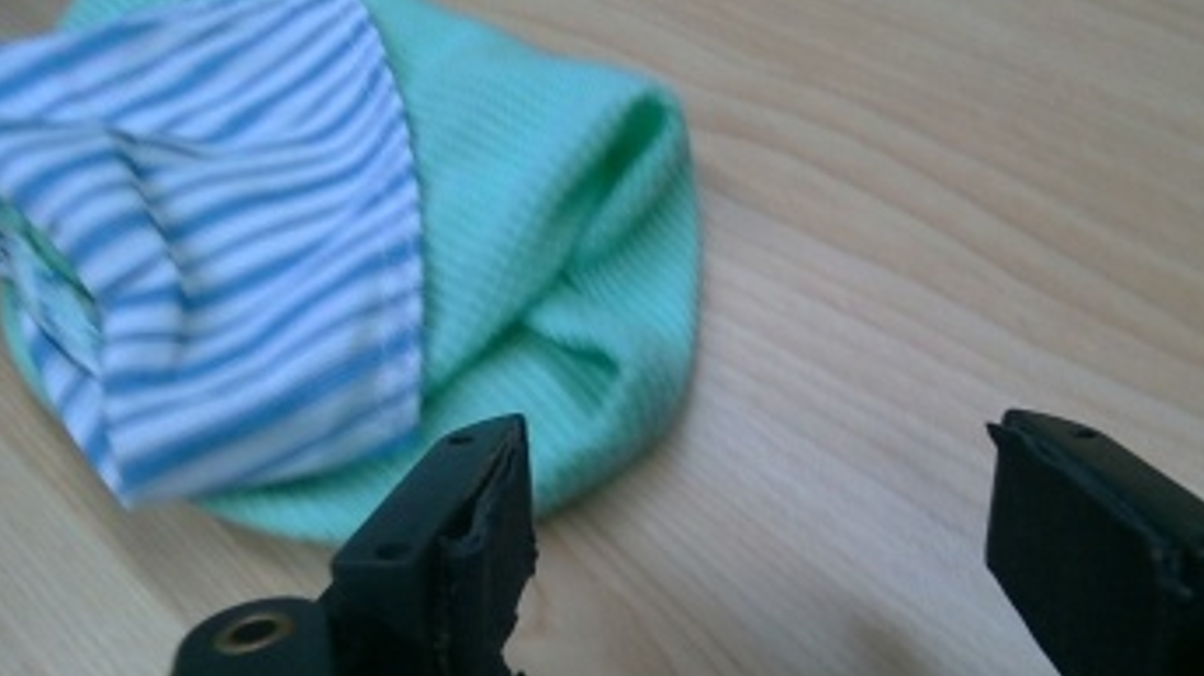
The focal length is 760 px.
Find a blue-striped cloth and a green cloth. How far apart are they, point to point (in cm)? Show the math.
Blue-striped cloth: pixel (187, 176), depth: about 14.7 cm
Green cloth: pixel (547, 134), depth: about 14.6 cm
Difference across the image: about 7.1 cm
Depth difference = 14.7 - 14.6 = 0.1 cm
Straight-line distance = sqrt(difference across the image^2 + depth difference^2) = sqrt(7.1^2 + 0.1^2) = 7.1 cm
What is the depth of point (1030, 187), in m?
0.173
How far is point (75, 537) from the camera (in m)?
0.134
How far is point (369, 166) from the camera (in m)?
0.156
